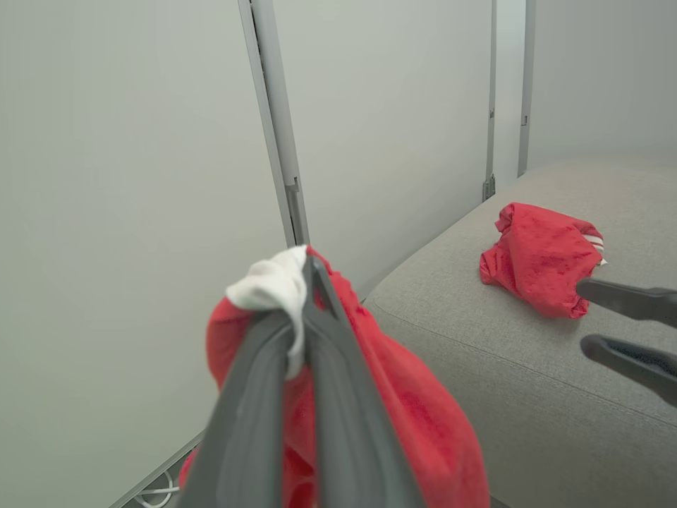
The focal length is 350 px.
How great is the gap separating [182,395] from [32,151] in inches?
19.17

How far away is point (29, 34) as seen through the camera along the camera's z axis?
36.8 centimetres

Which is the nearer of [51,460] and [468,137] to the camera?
[51,460]

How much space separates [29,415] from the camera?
1.486 ft

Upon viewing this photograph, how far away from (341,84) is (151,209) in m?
0.52

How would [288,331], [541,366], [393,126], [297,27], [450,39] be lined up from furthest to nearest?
[450,39] > [393,126] > [297,27] > [541,366] > [288,331]

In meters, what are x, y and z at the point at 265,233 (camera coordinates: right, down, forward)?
(-0.154, -0.045, 0.720)

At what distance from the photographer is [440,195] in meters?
1.28

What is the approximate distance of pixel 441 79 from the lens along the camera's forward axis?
1120mm

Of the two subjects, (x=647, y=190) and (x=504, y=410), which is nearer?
(x=504, y=410)

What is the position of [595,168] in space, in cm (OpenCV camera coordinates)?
(66.6, -22.2, 92.7)

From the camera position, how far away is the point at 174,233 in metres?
0.57

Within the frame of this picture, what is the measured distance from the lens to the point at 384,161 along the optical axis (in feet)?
3.24

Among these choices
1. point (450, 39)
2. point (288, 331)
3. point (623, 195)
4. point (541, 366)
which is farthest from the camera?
point (450, 39)

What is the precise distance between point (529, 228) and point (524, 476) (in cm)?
30.9

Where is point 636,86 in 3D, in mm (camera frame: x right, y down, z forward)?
(957, -538, 1126)

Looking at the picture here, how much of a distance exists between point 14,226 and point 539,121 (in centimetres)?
166.1

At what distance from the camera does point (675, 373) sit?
4.81 inches

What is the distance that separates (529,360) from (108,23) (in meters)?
0.70

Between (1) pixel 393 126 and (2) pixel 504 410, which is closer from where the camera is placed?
(2) pixel 504 410

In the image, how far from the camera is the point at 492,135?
1.52 meters

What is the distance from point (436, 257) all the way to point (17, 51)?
689 mm

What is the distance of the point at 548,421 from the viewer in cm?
40.0
